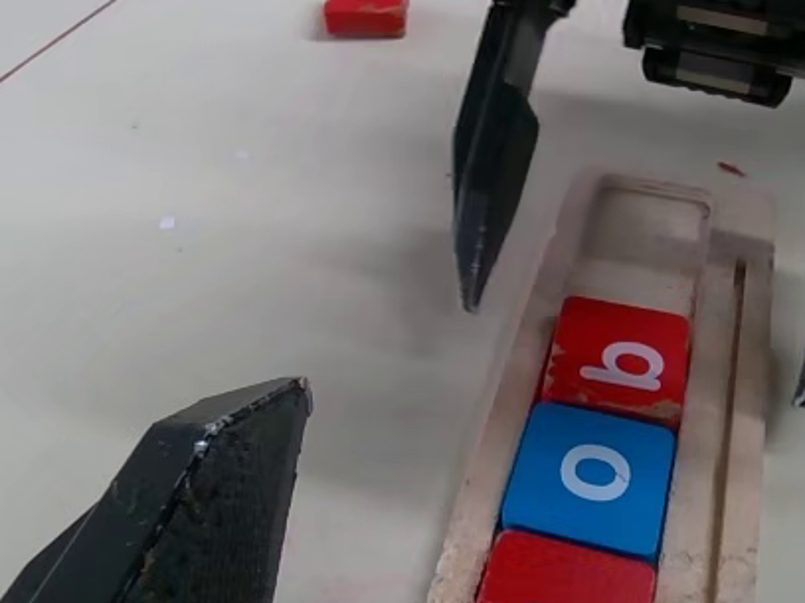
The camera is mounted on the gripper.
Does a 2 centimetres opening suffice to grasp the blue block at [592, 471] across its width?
nope
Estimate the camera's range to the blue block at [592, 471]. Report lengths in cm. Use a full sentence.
From the look of it, the blue block at [592, 471] is 15.7 centimetres from the camera.
